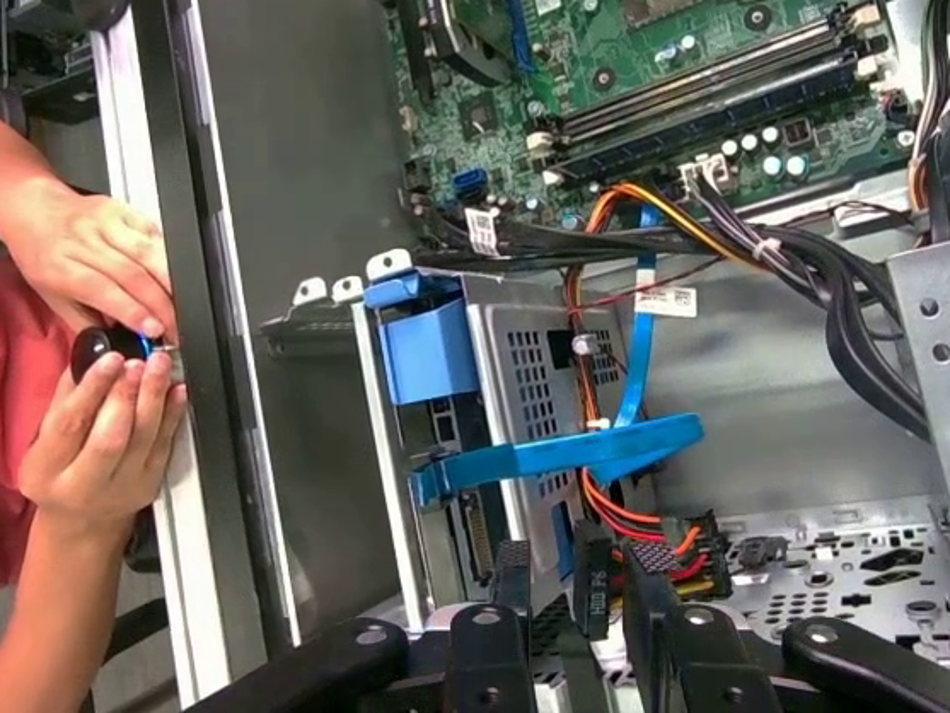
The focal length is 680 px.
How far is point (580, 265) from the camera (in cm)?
28.4
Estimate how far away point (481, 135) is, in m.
0.367
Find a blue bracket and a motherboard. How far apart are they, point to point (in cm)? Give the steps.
Blue bracket: pixel (509, 461), depth ≈ 16.4 cm
Motherboard: pixel (587, 40), depth ≈ 34.1 cm
Offset across the image ≈ 17.7 cm
Depth offset = 34.1 - 16.4 = 17.7 cm
Straight-line distance = √(offset across the image² + depth offset²) = √(17.7² + 17.7²) = 25.0 cm
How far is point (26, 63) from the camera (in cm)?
190.9
